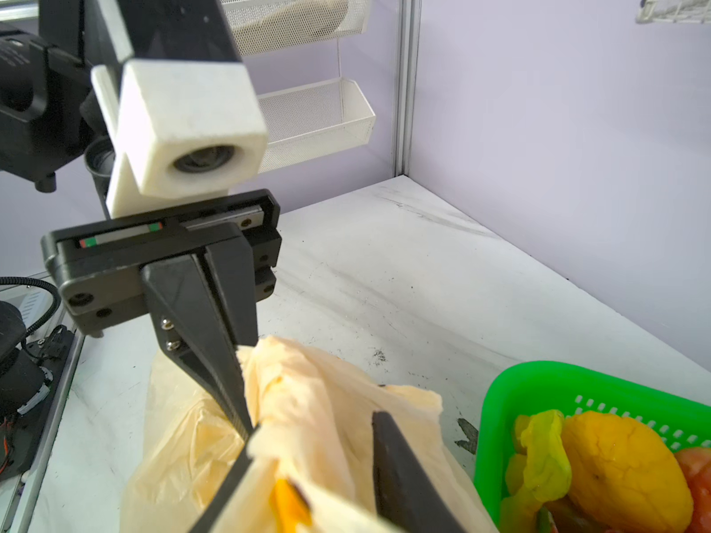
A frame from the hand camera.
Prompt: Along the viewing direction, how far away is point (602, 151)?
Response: About 41.3 cm.

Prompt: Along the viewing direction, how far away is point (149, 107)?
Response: About 6.1 cm.

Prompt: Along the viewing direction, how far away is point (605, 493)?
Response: About 20.8 cm.

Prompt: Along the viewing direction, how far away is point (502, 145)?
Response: About 53.2 cm.

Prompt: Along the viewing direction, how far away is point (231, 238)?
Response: About 13.3 cm.

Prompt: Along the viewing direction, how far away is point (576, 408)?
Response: About 27.4 cm.

